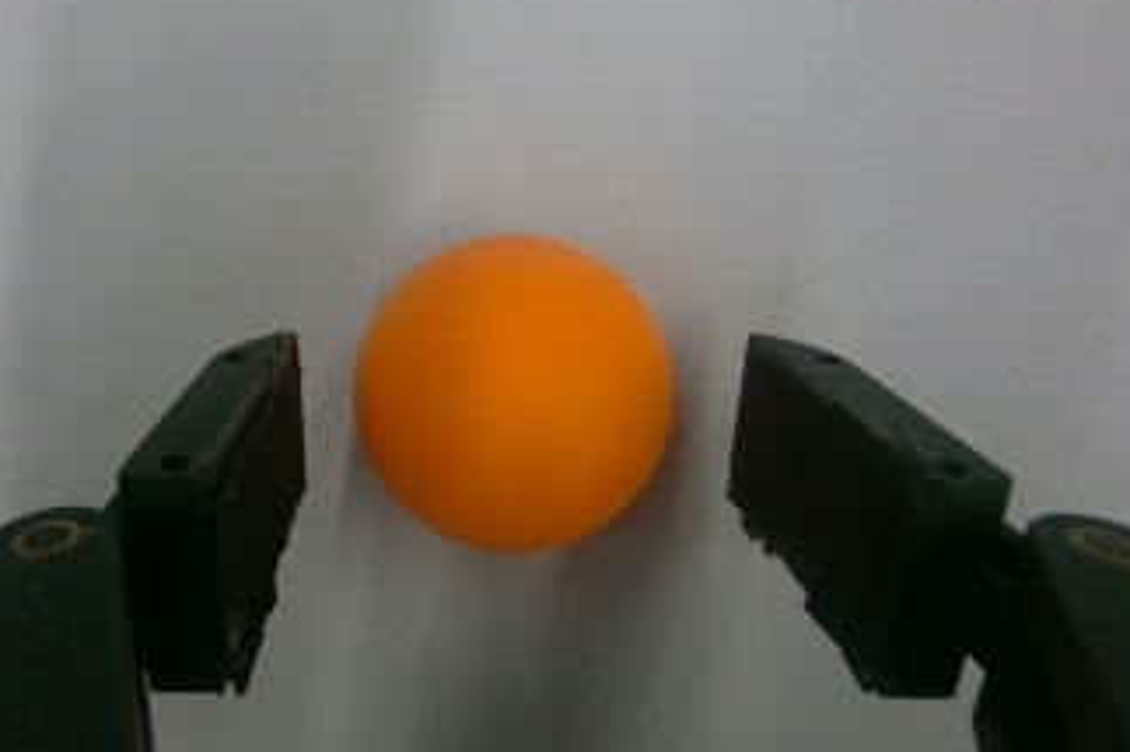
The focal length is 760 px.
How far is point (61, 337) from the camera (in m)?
0.133
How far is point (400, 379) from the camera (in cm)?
8.9
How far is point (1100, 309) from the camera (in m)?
0.111
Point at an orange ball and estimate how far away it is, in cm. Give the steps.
Position in the image: (512, 369)
Opposite edges: (355, 391), (669, 391)
Span in the image = 669 - 355 = 314 px
Actual span: about 3.9 cm
Distance = focal length * actual span / span in the image = 760 * 3.9 / 314 = 9.4 cm
